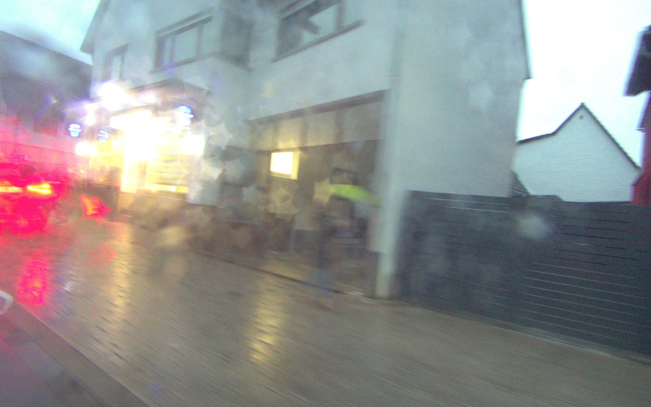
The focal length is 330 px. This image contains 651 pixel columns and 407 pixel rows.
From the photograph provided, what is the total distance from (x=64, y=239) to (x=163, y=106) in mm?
4420

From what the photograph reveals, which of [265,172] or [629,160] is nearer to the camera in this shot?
[265,172]

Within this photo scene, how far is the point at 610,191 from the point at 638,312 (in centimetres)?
2066

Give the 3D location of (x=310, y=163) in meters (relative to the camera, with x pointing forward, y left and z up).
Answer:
(11.02, 0.54, 1.56)

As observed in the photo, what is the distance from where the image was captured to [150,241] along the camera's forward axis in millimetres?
8666

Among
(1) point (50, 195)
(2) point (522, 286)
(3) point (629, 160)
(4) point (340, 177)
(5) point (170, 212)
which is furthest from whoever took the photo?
(3) point (629, 160)

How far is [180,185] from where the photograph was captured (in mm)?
9415

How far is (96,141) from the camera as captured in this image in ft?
43.2

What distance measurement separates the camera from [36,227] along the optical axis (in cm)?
827

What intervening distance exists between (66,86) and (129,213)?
1961 centimetres

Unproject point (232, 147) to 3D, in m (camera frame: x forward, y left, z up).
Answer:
(9.07, 2.58, 1.71)

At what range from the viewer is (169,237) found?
929 cm

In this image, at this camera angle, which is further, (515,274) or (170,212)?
(170,212)

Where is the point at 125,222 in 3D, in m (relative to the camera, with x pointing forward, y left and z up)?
(10.50, 6.32, -0.30)

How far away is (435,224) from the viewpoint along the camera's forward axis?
216 inches

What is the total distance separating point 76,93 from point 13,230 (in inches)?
852

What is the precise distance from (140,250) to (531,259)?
764cm

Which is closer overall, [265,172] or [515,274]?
[515,274]

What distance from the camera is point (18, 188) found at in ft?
24.2

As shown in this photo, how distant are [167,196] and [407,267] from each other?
24.2 feet

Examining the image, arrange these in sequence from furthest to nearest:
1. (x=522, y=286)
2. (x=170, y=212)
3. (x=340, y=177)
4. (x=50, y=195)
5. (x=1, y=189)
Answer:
(x=340, y=177) → (x=170, y=212) → (x=50, y=195) → (x=1, y=189) → (x=522, y=286)

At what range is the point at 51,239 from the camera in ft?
24.4

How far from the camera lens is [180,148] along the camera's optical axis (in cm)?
951
